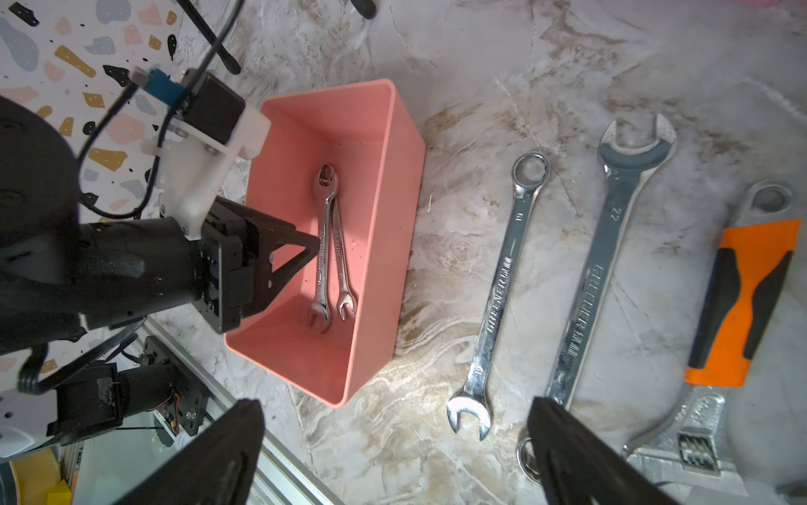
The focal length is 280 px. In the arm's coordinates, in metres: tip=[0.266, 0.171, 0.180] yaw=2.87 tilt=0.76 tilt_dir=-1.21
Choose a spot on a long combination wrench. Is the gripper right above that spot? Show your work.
Long combination wrench: pixel (628, 165)
Going straight down, the gripper lands at: (493, 341)
Offset right in the picture: about 0.097 m
Offset up in the picture: about 0.121 m
Picture right, in the arm's axes = (cos(yaw), sin(yaw)) = (cos(2.87), sin(2.87)) = (-0.963, 0.268)
Picture up, in the arm's axes = (-sin(yaw), cos(yaw)) = (-0.268, -0.963)
Move = offset right * picture right + offset up * picture up = 0.097 * (-0.963, 0.268) + 0.121 * (-0.268, -0.963) = (-0.126, -0.091) m
Goal = tip + move = (0.266, 0.171) + (-0.126, -0.091) = (0.140, 0.080) m
Length of the move = sqrt((-0.126)^2 + (-0.091)^2) = 0.155 m
Lined up (within 0.02 m)? 0.155 >= 0.02, so no
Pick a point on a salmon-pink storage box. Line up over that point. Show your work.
Salmon-pink storage box: pixel (349, 127)
Going straight down, the gripper lands at: (493, 341)
Offset right in the picture: about -0.130 m
Offset up in the picture: about 0.192 m
Picture right, in the arm's axes = (cos(yaw), sin(yaw)) = (cos(2.87), sin(2.87)) = (-0.963, 0.268)
Picture up, in the arm's axes = (-sin(yaw), cos(yaw)) = (-0.268, -0.963)
Move = offset right * picture right + offset up * picture up = -0.130 * (-0.963, 0.268) + 0.192 * (-0.268, -0.963) = (0.074, -0.220) m
Goal = tip + move = (0.266, 0.171) + (0.074, -0.220) = (0.340, -0.049) m
Length of the move = sqrt(0.074^2 + (-0.220)^2) = 0.232 m
Lined up to begin with (within 0.02 m)? 0.232 >= 0.02, so no
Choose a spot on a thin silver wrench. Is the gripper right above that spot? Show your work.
Thin silver wrench: pixel (346, 300)
Going straight down, the gripper lands at: (493, 341)
Offset right in the picture: about -0.154 m
Offset up in the picture: about 0.027 m
Picture right, in the arm's axes = (cos(yaw), sin(yaw)) = (cos(2.87), sin(2.87)) = (-0.963, 0.268)
Picture up, in the arm's axes = (-sin(yaw), cos(yaw)) = (-0.268, -0.963)
Move = offset right * picture right + offset up * picture up = -0.154 * (-0.963, 0.268) + 0.027 * (-0.268, -0.963) = (0.141, -0.067) m
Goal = tip + move = (0.266, 0.171) + (0.141, -0.067) = (0.407, 0.104) m
Length of the move = sqrt(0.141^2 + (-0.067)^2) = 0.156 m
Lined up (within 0.02 m)? 0.156 >= 0.02, so no
